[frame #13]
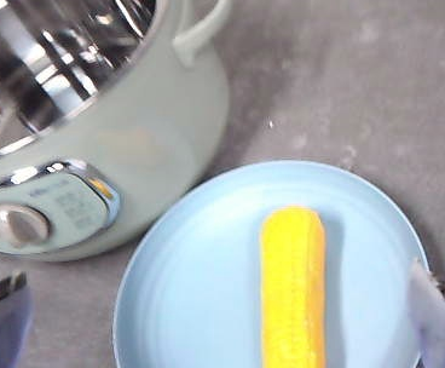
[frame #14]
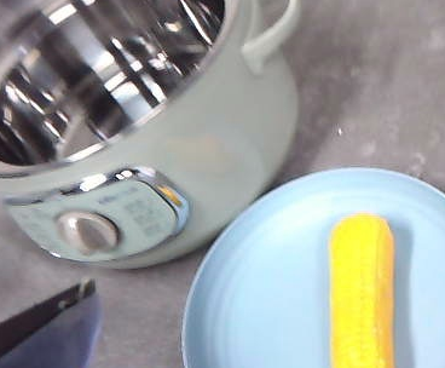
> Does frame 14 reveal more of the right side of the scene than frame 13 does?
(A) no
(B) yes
(A) no
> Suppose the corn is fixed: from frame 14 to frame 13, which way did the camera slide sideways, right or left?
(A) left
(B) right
(B) right
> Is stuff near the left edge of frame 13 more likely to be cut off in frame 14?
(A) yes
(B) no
(B) no
